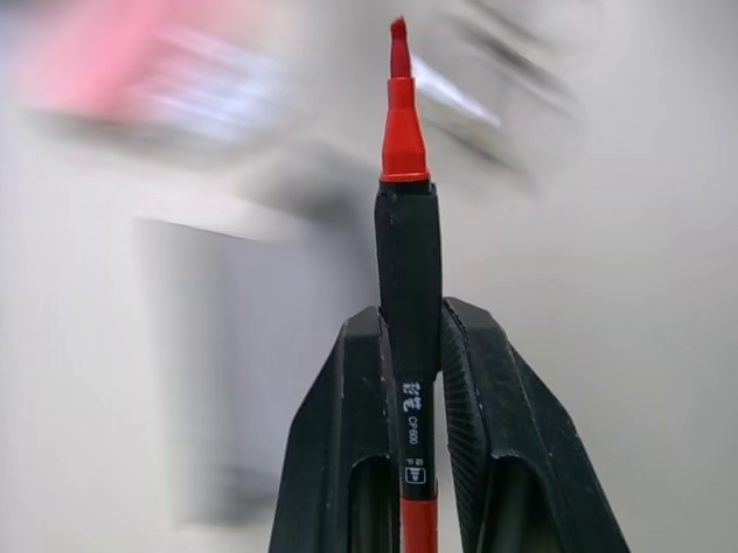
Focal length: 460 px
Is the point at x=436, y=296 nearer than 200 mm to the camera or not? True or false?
true
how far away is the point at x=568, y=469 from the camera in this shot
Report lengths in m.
0.061 m
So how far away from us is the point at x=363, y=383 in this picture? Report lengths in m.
0.070 m
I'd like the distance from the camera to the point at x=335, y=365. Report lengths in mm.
76 mm
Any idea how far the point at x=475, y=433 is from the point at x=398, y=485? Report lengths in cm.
1.3 cm
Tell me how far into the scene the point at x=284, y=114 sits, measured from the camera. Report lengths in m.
0.288 m
